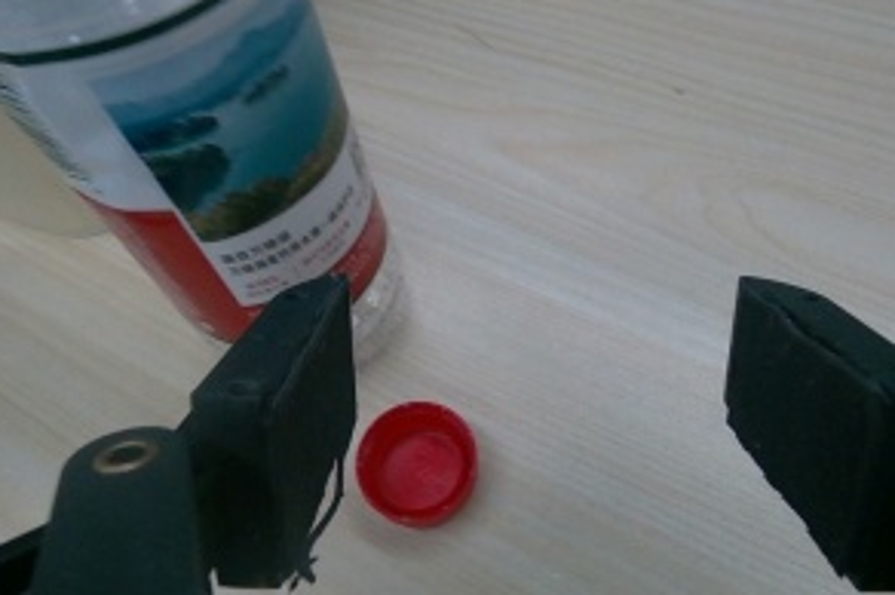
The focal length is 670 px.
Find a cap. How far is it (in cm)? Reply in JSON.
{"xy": [418, 464], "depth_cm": 18.3}
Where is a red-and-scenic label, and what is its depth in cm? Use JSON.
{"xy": [237, 170], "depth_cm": 12.6}
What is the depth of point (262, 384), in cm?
7.0
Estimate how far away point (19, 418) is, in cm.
20.2
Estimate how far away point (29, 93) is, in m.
0.105
